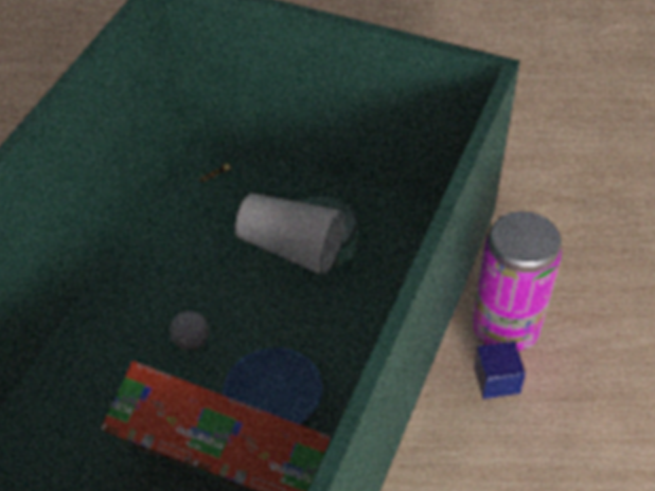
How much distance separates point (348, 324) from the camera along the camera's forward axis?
956 millimetres

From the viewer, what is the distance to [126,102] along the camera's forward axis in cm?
98.5

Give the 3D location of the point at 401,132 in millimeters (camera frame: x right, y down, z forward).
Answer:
(83, -124, 1003)

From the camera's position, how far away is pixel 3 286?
0.86 metres

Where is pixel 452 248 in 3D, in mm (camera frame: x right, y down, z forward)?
(115, 3, 820)

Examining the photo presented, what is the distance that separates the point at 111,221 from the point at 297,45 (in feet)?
0.92

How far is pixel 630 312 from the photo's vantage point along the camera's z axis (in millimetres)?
956

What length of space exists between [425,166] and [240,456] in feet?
1.38

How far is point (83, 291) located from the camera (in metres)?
1.00

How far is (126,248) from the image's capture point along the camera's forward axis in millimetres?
1036

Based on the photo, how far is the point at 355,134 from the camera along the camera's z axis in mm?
1036

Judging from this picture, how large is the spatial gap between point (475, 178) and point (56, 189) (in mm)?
407

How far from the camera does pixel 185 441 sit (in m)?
0.77

